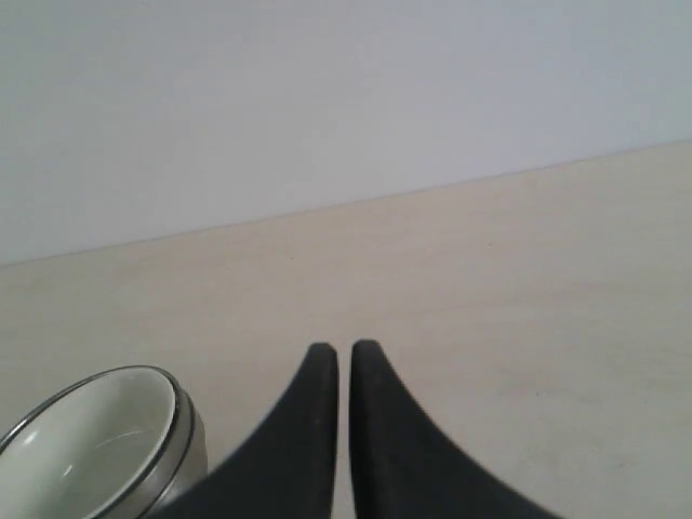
which nearer point x=220, y=383 or point x=25, y=22 - Point x=220, y=383.
nearest to cam (point x=661, y=487|point x=116, y=125) - Point x=661, y=487.
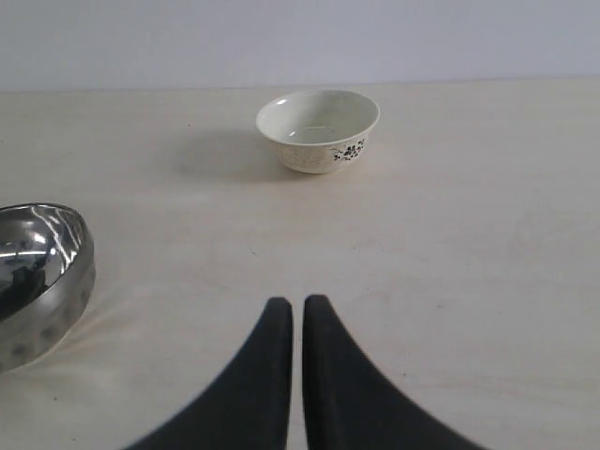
which nearer point x=459, y=400 or point x=418, y=229 - Point x=459, y=400.
nearest to cam (point x=570, y=337|point x=580, y=78) - Point x=570, y=337.
